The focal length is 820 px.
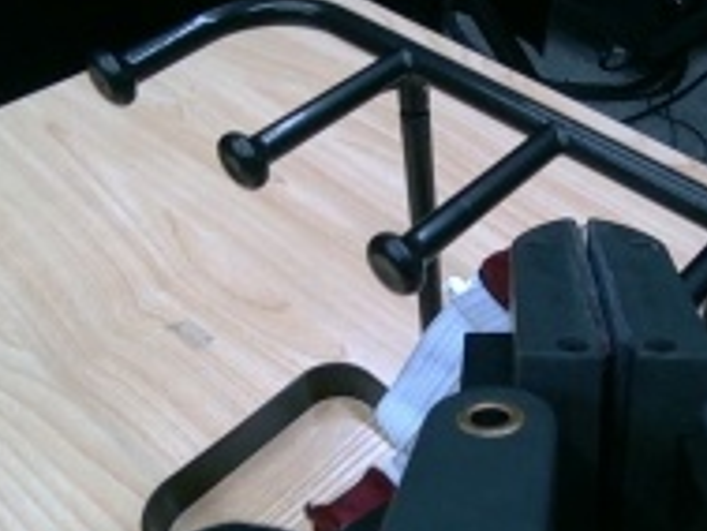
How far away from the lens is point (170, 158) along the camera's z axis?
489mm

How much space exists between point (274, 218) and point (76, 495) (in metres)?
0.167

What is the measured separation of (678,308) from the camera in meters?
0.084

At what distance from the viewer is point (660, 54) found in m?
1.567

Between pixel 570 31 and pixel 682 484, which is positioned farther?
pixel 570 31

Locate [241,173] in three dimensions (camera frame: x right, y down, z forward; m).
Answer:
(-0.022, -0.019, 0.173)

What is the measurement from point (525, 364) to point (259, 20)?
15.9 cm

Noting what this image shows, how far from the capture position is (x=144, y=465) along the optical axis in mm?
346

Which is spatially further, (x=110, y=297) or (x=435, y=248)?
(x=110, y=297)

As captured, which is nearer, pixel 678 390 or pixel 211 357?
pixel 678 390

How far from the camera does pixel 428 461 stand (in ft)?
0.218

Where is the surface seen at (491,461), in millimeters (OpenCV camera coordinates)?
(11, 16, 66)

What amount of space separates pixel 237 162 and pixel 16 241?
31.3cm

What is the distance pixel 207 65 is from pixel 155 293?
0.666ft

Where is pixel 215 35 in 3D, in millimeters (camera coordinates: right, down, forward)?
(-33, -57, 211)

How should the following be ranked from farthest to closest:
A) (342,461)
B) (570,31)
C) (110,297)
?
1. (570,31)
2. (110,297)
3. (342,461)

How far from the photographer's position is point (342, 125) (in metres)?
0.500

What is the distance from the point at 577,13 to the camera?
157.9cm

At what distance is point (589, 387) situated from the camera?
3.06 inches

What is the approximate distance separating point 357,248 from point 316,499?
0.147 m

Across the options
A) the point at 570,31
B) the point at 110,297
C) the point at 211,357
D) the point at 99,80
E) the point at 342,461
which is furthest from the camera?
the point at 570,31

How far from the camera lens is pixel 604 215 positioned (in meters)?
0.427

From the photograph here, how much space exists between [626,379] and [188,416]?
0.303m
